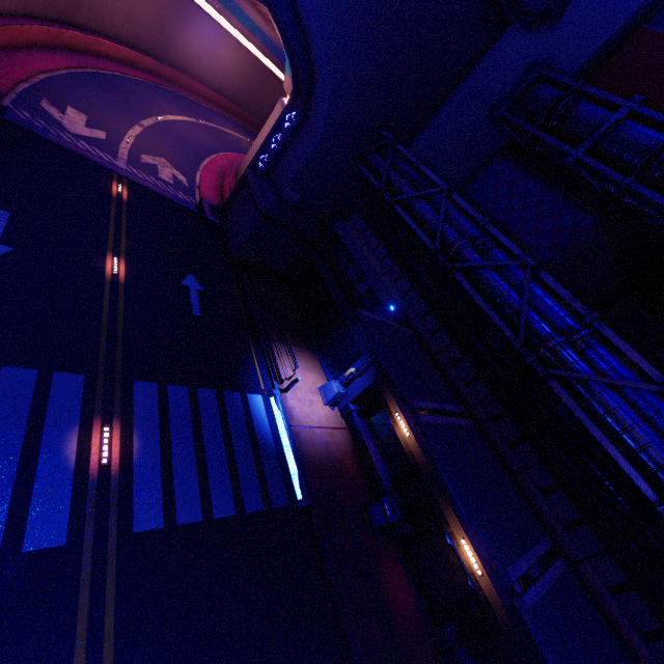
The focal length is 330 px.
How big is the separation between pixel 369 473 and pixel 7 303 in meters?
14.4

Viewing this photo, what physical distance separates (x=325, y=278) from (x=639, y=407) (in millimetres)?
14977

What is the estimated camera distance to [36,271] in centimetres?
1109

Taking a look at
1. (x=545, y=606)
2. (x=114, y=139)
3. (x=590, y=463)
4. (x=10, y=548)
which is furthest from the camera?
(x=114, y=139)

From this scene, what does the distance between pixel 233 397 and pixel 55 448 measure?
18.8ft

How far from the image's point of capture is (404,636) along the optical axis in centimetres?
1097

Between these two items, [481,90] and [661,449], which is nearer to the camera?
[661,449]

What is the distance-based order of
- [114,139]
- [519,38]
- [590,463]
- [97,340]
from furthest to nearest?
[114,139] → [519,38] → [97,340] → [590,463]

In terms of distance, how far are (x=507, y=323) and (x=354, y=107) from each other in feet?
42.3

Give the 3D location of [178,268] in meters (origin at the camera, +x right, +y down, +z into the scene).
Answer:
(-7.49, -3.12, 16.25)

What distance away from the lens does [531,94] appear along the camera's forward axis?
16.0m

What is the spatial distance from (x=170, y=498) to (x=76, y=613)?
9.28 feet

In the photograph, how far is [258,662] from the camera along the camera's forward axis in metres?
8.12

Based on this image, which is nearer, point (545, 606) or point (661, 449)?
point (545, 606)

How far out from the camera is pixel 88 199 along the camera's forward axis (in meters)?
15.2

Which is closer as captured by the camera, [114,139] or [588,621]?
[588,621]

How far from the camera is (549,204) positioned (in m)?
15.4

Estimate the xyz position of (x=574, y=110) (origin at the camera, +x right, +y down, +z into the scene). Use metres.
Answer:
(10.58, -9.67, 14.50)

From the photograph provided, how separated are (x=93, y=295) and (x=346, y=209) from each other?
14.4 meters

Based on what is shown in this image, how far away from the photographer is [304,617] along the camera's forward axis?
31.1 ft

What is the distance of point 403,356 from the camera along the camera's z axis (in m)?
11.5

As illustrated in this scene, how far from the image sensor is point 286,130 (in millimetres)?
19578

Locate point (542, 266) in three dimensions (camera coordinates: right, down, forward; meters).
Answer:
(9.72, -3.05, 15.36)
